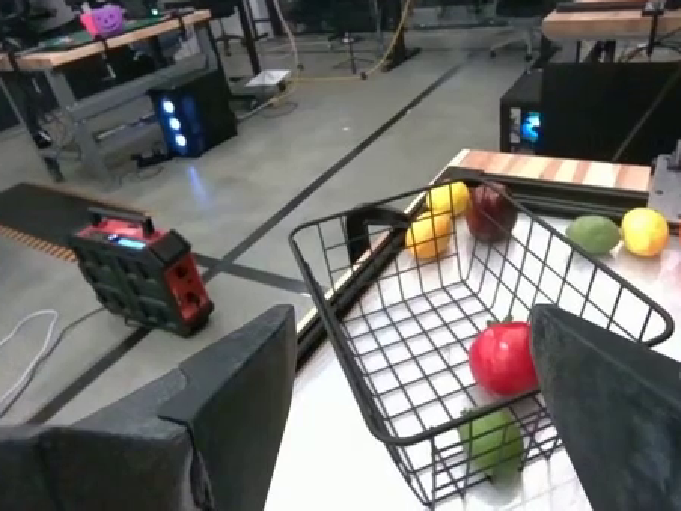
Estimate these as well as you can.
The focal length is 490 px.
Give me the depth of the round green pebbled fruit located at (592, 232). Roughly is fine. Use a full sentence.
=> From where the picture was taken, the round green pebbled fruit located at (592, 232) is about 23 in away.
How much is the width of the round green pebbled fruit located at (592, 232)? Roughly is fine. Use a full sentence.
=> To grasp the round green pebbled fruit located at (592, 232), the gripper must open about 2 in.
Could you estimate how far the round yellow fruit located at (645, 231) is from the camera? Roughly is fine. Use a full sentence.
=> The distance between the lens and the round yellow fruit located at (645, 231) is 22 in.
